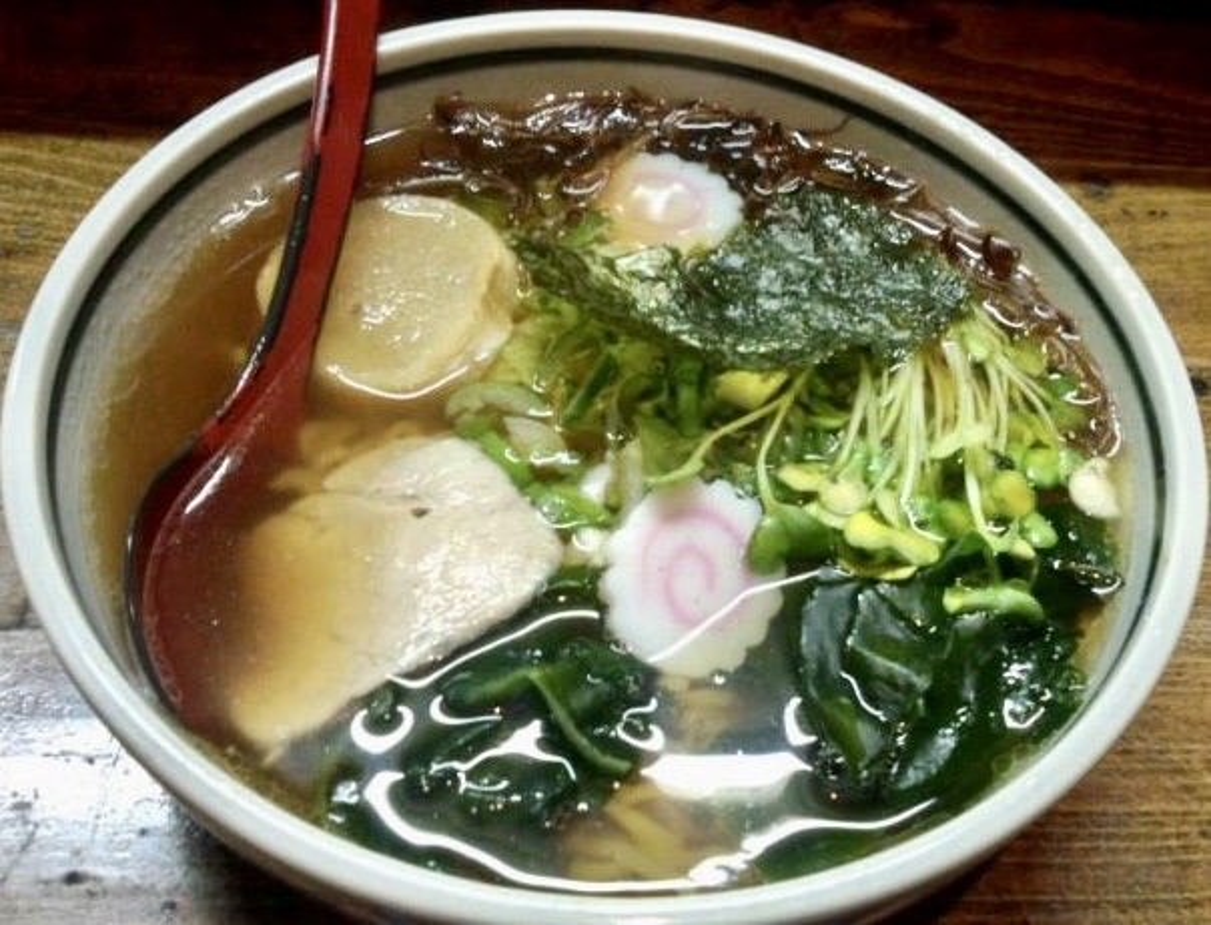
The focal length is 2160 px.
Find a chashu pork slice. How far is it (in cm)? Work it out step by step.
Location: (377, 578)
Edge pixels: (229, 703), (510, 482)
Size in pixels = √((510 − 229)² + (703 − 482)²) = 357 px
True size ≈ 6.3 cm
Depth = focal length × true size / size in pixels = 2160 × 6.3 / 357 = 38.1 cm
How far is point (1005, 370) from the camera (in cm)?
40.7
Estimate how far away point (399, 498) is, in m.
0.392
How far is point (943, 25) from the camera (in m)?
0.519
